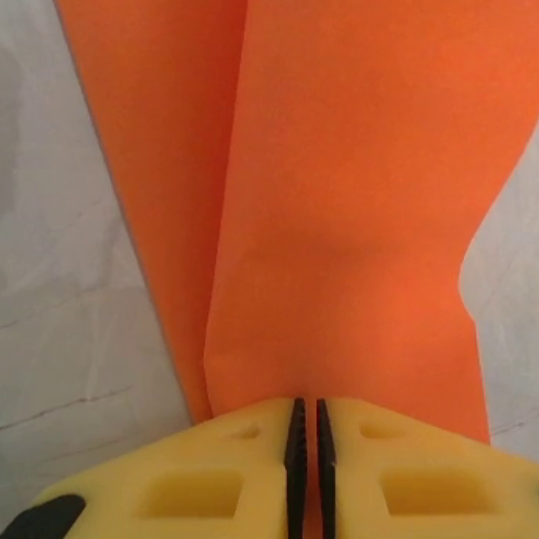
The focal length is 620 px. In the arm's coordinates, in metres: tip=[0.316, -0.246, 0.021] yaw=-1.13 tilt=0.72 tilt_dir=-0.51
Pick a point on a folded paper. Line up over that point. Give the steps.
Folded paper: pixel (392, 99)
Spot straight below the gripper: (296, 421)
Offset right in the image ≈ 0.015 m
Offset up in the image ≈ 0.050 m
Image right, in the arm's axes = (cos(yaw), sin(yaw)) = (cos(-1.13), sin(-1.13)) = (0.427, -0.904)
Image up, in the arm's axes = (-sin(yaw), cos(yaw)) = (0.904, 0.427)
Move = offset right × image right + offset up × image up = 0.015 × (0.427, -0.904) + 0.050 × (0.904, 0.427) = (0.052, 0.008) m
Goal = tip + move = (0.316, -0.246) + (0.052, 0.008) = (0.368, -0.238) m
Distance to move = √(0.052² + 0.008²) = 0.053 m
Lined up already (within 0.02 m)? 0.053 ≥ 0.02, so no
